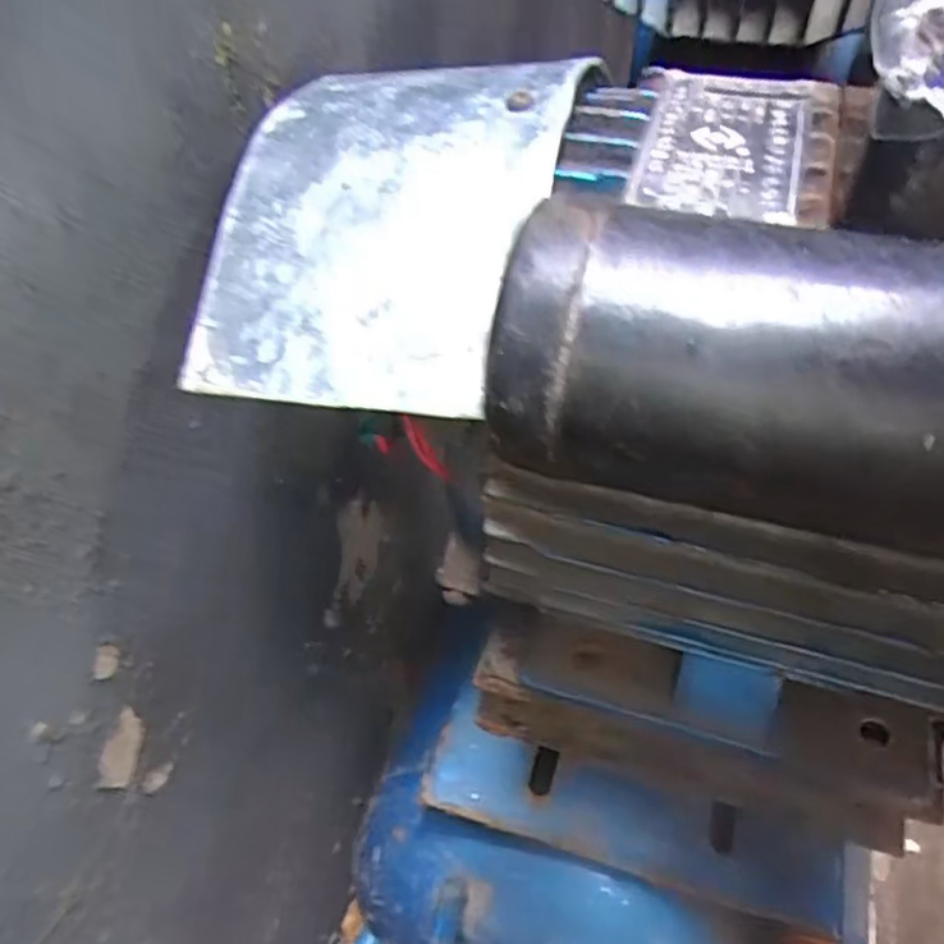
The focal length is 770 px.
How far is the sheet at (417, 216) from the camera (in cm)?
21.1
